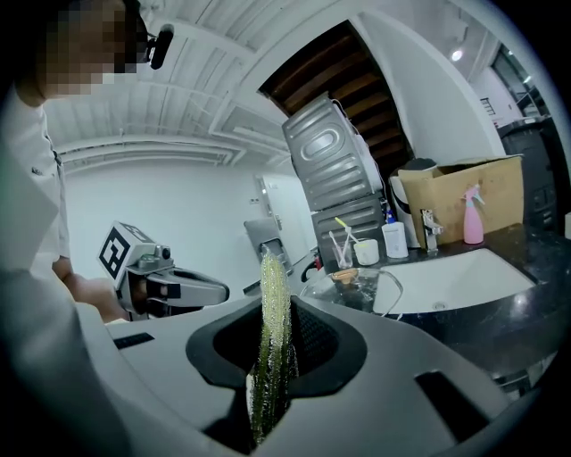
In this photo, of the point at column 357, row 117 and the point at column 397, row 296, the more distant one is the point at column 357, row 117.
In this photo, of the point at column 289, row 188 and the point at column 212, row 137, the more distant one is the point at column 289, row 188.
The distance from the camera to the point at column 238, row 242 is 7 feet.
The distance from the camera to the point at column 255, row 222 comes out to 7 feet.
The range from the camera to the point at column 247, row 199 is 8 feet.
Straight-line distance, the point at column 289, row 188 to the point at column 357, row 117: 7 feet.
